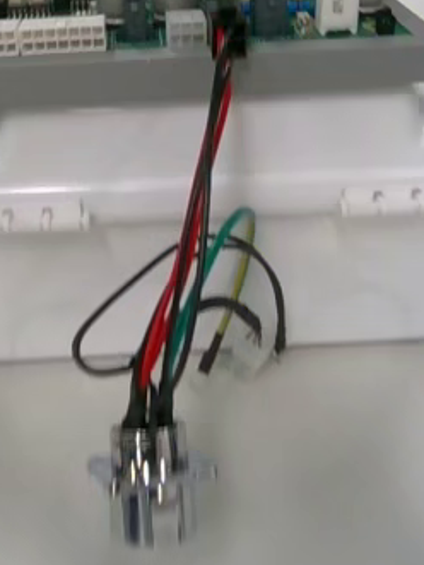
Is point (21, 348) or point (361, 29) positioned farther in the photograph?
point (21, 348)

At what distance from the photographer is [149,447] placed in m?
0.225

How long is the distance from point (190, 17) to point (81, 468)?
18.0cm

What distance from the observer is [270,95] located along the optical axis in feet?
0.787

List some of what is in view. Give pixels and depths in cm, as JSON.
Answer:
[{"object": "black plug", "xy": [229, 36], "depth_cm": 22.5}]

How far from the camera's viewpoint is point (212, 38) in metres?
0.232

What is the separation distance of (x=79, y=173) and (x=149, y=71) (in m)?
0.048

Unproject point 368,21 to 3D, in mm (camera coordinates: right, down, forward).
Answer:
(60, -99, 246)

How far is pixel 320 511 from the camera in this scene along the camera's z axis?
265mm

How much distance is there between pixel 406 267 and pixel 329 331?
4.9cm

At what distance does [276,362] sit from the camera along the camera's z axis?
0.321m

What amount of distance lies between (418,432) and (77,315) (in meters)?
0.149

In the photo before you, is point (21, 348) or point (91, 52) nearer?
point (91, 52)

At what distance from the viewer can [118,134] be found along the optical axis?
241 mm

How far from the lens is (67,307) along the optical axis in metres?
0.290

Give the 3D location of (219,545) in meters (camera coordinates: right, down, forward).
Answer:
(0.002, 0.091, 0.254)

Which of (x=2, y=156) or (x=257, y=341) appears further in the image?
(x=257, y=341)

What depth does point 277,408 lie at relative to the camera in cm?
30.2
